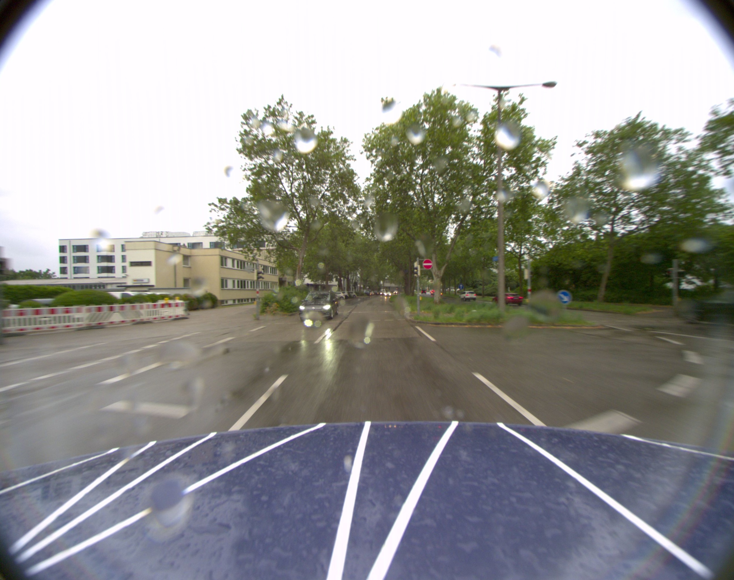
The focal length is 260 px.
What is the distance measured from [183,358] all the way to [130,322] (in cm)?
937

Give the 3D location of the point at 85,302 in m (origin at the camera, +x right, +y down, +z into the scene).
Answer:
(-15.14, 0.48, 13.78)

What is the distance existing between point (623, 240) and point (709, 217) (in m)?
5.85

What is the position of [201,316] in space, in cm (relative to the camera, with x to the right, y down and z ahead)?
(-1145, 161, 1763)

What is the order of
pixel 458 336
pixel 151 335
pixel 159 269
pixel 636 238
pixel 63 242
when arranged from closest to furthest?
pixel 458 336, pixel 151 335, pixel 636 238, pixel 159 269, pixel 63 242

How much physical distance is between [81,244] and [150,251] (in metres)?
76.1

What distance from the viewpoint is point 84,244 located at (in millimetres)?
73524

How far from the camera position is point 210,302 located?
928 inches

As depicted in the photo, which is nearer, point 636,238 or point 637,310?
point 637,310

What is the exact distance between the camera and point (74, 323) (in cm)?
1333

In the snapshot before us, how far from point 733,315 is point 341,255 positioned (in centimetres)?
3652

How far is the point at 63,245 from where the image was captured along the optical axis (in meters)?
73.8

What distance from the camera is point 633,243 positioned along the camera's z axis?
21.8 metres

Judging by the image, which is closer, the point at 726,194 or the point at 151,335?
the point at 151,335

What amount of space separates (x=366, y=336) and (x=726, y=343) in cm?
1110

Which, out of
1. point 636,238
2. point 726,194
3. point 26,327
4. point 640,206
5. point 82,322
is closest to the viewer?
point 26,327

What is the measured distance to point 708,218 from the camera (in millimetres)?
16313

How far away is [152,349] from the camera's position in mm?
8219

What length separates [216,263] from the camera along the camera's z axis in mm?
31915

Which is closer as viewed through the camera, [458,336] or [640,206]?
[458,336]

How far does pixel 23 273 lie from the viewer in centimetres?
6935

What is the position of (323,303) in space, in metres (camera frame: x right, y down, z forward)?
(-2.50, 0.57, 14.29)

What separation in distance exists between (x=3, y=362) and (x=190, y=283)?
27981mm
